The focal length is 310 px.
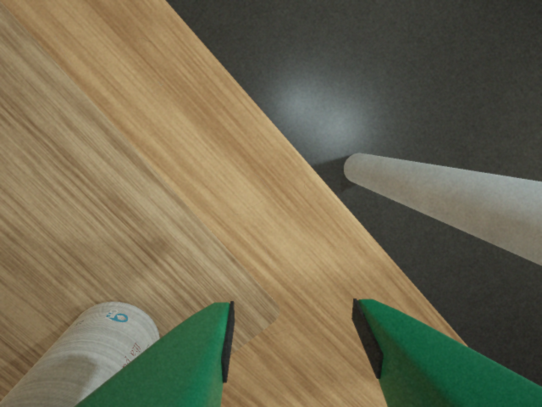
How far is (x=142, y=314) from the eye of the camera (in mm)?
234

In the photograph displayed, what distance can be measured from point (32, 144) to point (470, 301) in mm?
1268

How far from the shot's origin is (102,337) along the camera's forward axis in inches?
7.65

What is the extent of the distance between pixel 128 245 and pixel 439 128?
3.168 feet

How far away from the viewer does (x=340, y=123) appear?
906 millimetres

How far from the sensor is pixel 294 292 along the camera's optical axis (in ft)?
0.815

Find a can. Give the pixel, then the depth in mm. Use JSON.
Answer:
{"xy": [85, 356], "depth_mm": 177}

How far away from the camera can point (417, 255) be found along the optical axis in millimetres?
1018

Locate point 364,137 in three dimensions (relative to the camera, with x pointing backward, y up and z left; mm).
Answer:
(-921, 195, -278)

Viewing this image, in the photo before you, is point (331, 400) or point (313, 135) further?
point (313, 135)

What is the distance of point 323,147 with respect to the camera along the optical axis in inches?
36.12

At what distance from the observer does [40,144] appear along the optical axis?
210 mm

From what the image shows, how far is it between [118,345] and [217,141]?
147 millimetres

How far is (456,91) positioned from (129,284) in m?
1.018

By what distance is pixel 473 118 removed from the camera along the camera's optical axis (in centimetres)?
93.4

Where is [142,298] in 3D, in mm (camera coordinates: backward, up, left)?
(-239, -73, 99)

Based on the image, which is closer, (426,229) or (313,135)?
(313,135)

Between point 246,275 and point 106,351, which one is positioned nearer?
point 106,351
